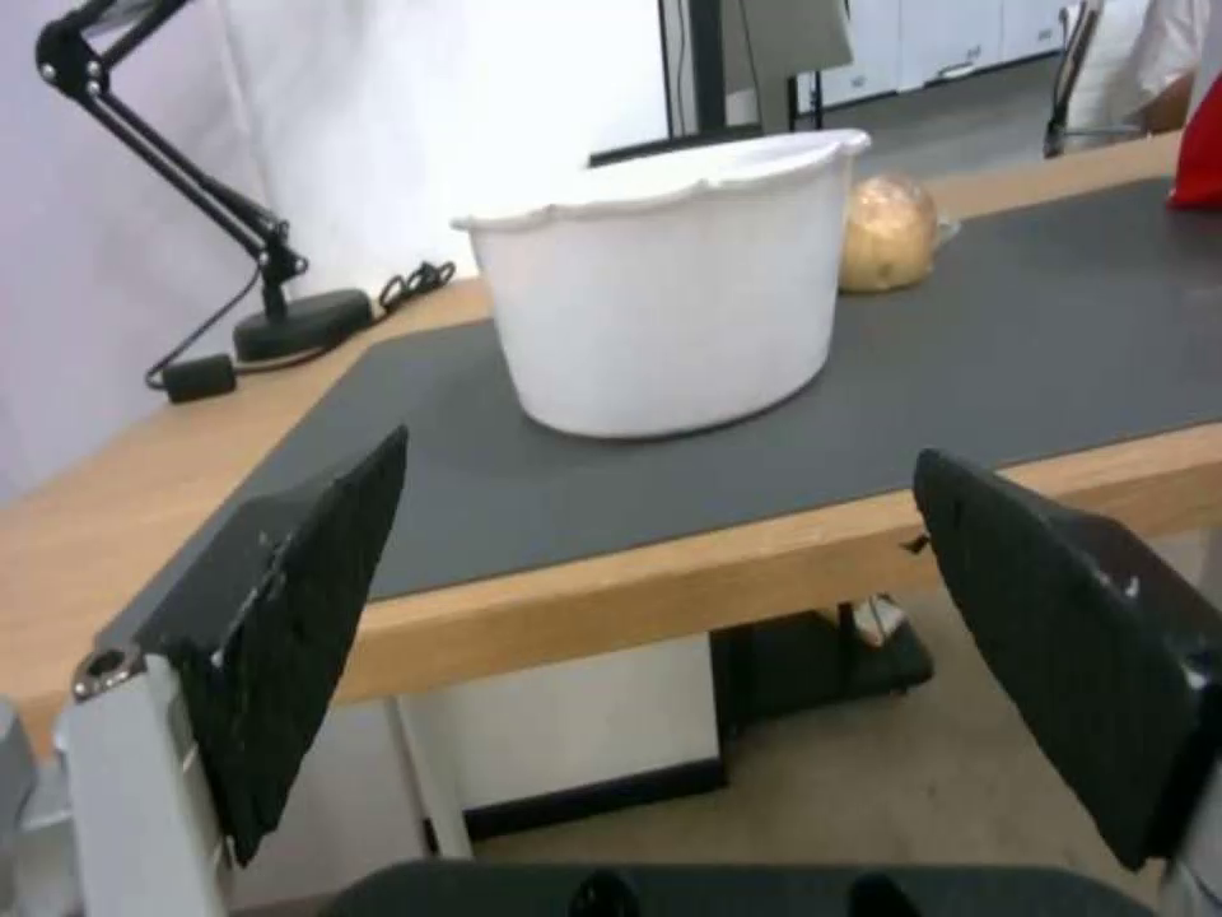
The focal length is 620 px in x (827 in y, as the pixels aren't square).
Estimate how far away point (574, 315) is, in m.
0.295
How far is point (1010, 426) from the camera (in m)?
0.272
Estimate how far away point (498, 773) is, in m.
1.125
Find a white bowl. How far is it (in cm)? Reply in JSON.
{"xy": [663, 284], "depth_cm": 28.1}
